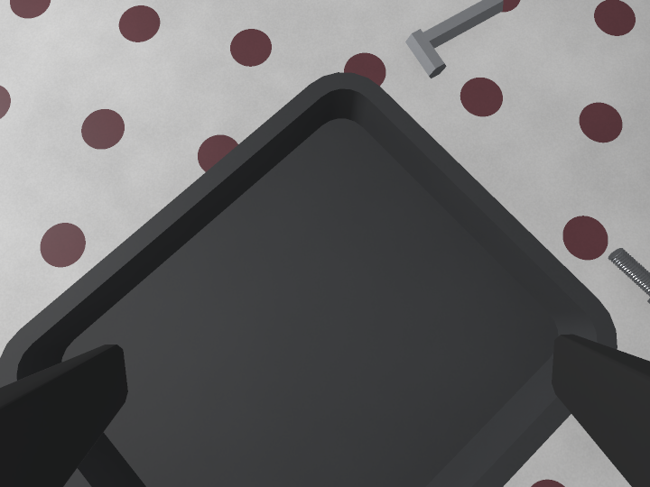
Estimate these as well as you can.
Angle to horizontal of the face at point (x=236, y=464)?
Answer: 0 deg
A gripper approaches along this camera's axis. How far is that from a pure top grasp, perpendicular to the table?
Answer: 10 deg
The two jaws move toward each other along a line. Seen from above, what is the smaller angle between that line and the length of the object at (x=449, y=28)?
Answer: 29 deg
